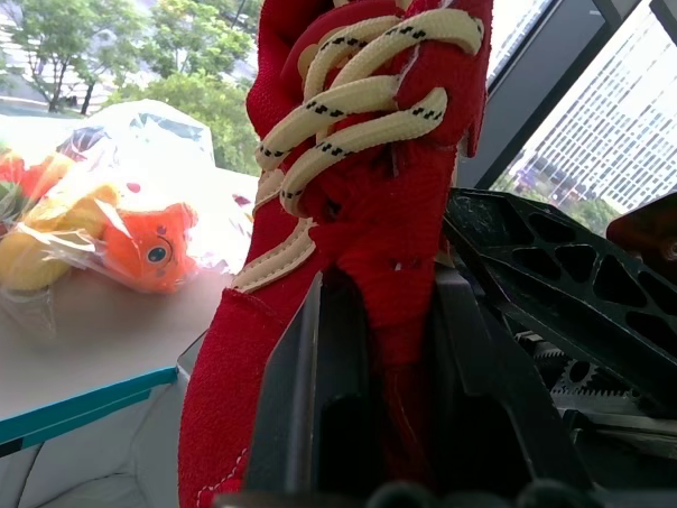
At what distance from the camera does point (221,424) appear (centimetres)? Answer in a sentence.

Point (221,424) is at a depth of 9.6 centimeters.

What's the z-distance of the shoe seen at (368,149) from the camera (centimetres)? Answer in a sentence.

The shoe seen at (368,149) appears at a camera distance of 7.7 centimeters.

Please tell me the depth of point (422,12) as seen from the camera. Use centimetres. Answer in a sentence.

In camera coordinates, point (422,12) has a depth of 7.2 centimeters.

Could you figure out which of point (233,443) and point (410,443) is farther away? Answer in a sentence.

Measured from the camera, the farther of point (233,443) and point (410,443) is point (233,443).

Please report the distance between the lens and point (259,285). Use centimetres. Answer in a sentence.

Point (259,285) lies at roughly 10.6 centimeters from the camera.

